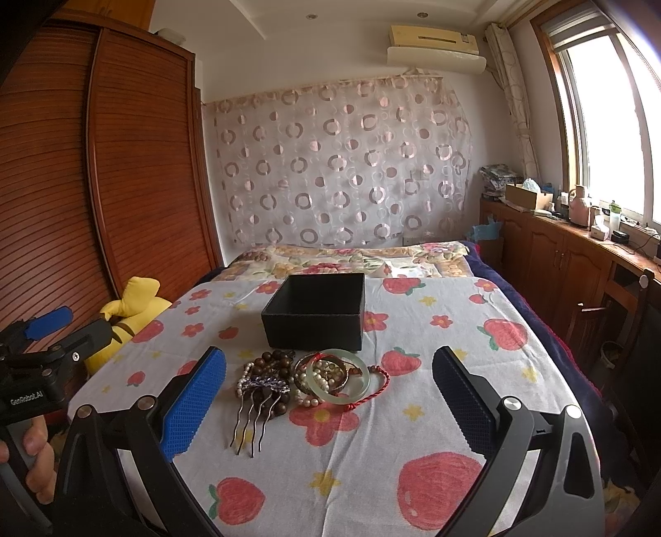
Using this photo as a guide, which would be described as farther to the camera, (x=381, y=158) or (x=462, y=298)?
(x=381, y=158)

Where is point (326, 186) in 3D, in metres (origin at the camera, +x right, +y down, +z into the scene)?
(-0.019, -0.782, 2.065)

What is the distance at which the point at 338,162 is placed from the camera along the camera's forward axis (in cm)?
197.0

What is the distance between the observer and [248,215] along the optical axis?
2231mm

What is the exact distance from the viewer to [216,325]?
1.328 ft

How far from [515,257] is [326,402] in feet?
5.92

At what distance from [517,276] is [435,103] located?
5.041 feet

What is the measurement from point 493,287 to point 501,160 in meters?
2.11

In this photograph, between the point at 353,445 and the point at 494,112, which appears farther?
the point at 494,112

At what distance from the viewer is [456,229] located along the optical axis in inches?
80.69

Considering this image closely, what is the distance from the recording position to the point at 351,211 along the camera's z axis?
213.2 centimetres

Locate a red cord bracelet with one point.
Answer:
(374, 390)

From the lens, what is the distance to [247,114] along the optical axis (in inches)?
72.52

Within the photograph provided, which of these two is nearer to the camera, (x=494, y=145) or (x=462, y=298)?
(x=462, y=298)

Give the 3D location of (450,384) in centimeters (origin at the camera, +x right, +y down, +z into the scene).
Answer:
(4.7, 4.1, 8.5)

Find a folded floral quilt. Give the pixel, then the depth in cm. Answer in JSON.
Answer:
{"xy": [351, 258], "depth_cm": 141.2}

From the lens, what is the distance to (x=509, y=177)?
159.1 cm

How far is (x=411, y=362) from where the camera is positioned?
0.940 ft

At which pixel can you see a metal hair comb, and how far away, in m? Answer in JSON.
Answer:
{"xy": [258, 407], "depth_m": 0.236}

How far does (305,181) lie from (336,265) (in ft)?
3.52

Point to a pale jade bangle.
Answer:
(343, 376)
